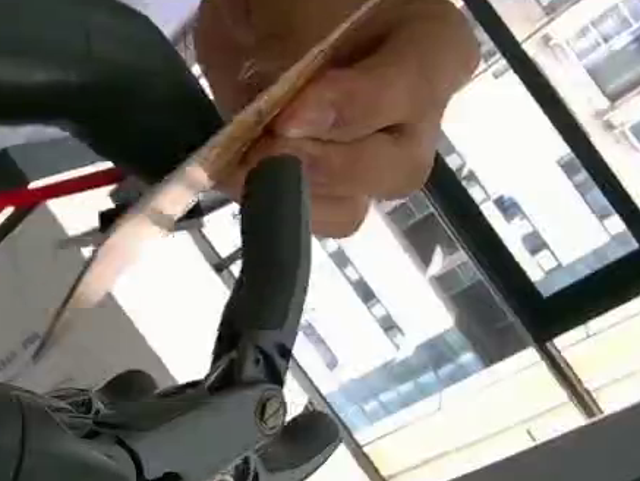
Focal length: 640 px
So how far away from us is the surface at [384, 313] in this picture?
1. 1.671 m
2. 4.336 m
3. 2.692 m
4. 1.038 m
2
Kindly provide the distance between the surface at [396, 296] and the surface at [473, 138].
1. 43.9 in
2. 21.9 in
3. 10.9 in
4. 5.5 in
1
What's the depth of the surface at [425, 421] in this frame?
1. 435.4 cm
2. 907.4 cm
1
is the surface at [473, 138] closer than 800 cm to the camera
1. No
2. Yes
2
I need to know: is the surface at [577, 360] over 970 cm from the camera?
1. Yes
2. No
2
